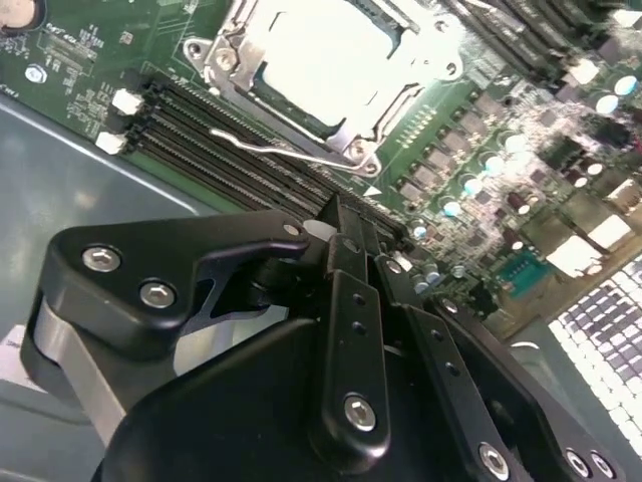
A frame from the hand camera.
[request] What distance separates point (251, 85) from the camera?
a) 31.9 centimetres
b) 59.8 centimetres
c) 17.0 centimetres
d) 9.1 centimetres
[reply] c
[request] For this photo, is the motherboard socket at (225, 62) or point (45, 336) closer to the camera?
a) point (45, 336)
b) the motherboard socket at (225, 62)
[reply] a
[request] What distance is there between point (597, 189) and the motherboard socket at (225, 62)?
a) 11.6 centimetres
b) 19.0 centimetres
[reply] b
